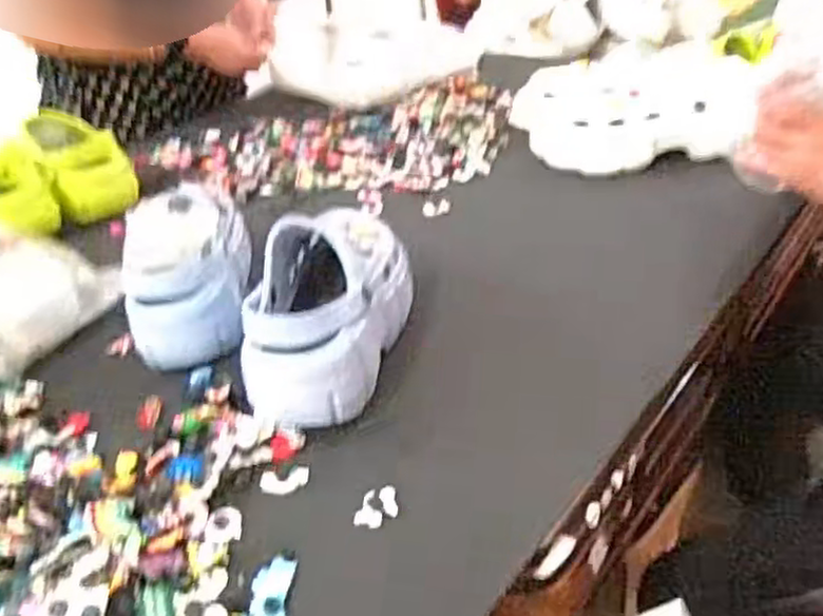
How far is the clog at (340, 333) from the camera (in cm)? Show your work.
Opposite edges: (328, 209), (328, 426)
Physical size ≈ 18.1 cm
Apparent size = 426 - 209 = 217 px
Focal length ≈ 740 px
Distance = focal length × physical size / apparent size = 740 × 18.1 / 217 = 61.7 cm
